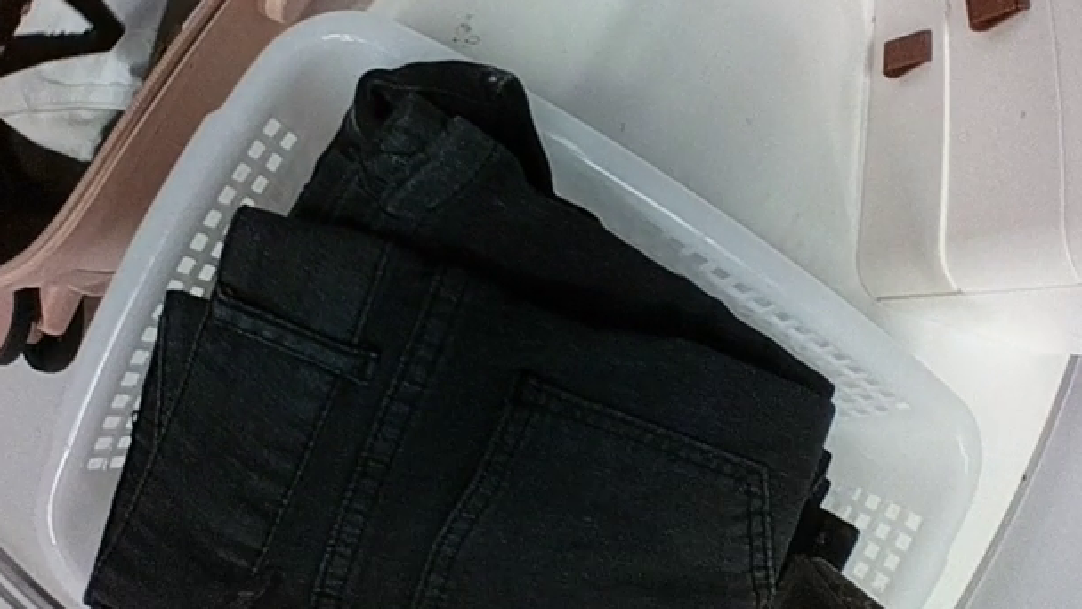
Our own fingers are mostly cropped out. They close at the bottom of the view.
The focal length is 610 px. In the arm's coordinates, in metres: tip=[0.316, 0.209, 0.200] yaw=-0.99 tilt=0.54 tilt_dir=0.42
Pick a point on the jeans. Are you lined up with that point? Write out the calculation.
Jeans: at (520, 460)
Spot straight below the gripper: (514, 472)
Error right in the image ≈ 0.002 m
Error up in the image ≈ 0.003 m
Image right, in the arm's axes = (cos(yaw), sin(yaw)) = (cos(-0.99), sin(-0.99)) = (0.549, -0.836)
Image up, in the arm's axes = (-sin(yaw), cos(yaw)) = (0.836, 0.549)
Move = error right × image right + error up × image up = 0.002 × (0.549, -0.836) + 0.003 × (0.836, 0.549) = (0.004, 0.000) m
Goal = tip + move = (0.316, 0.209) + (0.004, 0.000) = (0.320, 0.209) m
Length of the move = √(0.004² + 0.000²) = 0.004 m
Lined up (within 0.02 m)? 0.004 < 0.02, so yes
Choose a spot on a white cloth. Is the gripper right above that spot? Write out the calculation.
White cloth: at (64, 100)
Spot straight below the gripper: (514, 472)
Error right in the image ≈ -0.240 m
Error up in the image ≈ 0.173 m
Image right, in the arm's axes = (cos(yaw), sin(yaw)) = (cos(-0.99), sin(-0.99)) = (0.549, -0.836)
Image up, in the arm's axes = (-sin(yaw), cos(yaw)) = (0.836, 0.549)
Move = error right × image right + error up × image up = -0.240 × (0.549, -0.836) + 0.173 × (0.836, 0.549) = (0.013, 0.296) m
Goal = tip + move = (0.316, 0.209) + (0.013, 0.296) = (0.329, 0.505) m
Length of the move = √(0.013² + 0.296²) = 0.296 m
Lined up (within 0.02 m)? 0.296 ≥ 0.02, so no
